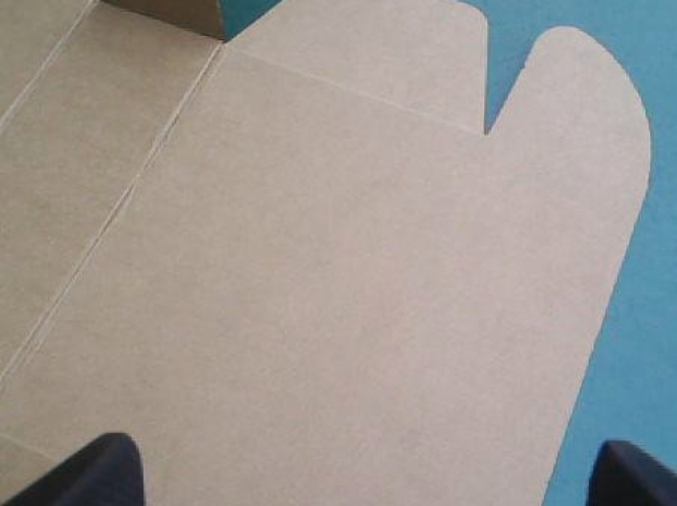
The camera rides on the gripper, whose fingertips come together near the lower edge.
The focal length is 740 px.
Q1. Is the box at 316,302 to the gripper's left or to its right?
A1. left

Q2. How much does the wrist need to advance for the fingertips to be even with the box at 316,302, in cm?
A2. 27.7 cm

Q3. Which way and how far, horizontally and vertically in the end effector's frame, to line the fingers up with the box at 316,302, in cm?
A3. 2.5 cm to the left, 7.5 cm down

